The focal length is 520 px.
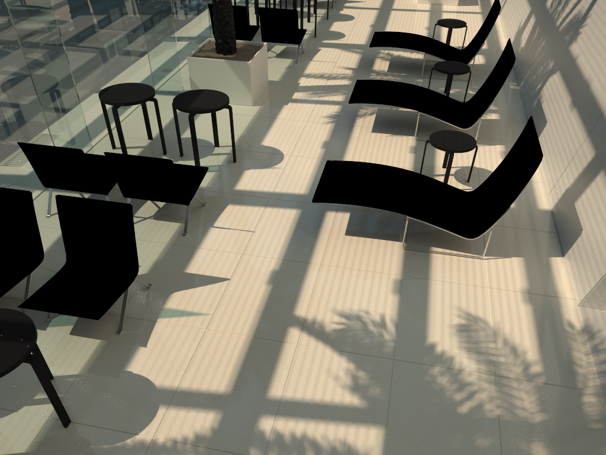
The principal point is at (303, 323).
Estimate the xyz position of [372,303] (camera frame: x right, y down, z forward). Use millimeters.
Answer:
(647, -186, 4801)

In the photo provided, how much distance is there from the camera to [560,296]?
193 inches

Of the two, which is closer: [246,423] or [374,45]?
[246,423]

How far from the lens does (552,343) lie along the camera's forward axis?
14.6 ft

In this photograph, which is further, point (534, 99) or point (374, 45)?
point (374, 45)

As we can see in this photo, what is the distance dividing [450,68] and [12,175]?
6.39 metres

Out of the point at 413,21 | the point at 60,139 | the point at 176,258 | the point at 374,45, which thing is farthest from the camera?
the point at 413,21

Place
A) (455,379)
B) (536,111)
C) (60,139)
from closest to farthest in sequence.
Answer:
(455,379), (60,139), (536,111)

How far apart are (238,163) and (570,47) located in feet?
15.8

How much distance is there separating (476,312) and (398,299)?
71cm

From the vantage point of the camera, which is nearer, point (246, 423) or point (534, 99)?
point (246, 423)

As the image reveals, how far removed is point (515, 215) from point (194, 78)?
5274mm

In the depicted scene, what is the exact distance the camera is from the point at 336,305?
15.6ft

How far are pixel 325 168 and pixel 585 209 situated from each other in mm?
2725

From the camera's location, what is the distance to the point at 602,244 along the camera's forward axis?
4.71m

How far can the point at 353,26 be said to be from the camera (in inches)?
449

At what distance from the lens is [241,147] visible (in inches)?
279

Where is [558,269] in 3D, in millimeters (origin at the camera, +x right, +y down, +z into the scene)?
(2581, -549, 5214)

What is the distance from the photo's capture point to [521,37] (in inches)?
384

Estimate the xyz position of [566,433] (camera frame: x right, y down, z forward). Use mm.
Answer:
(1938, 810, 3793)

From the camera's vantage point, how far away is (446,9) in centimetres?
1263

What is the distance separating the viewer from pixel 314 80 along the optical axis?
353 inches

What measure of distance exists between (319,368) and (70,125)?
429 centimetres
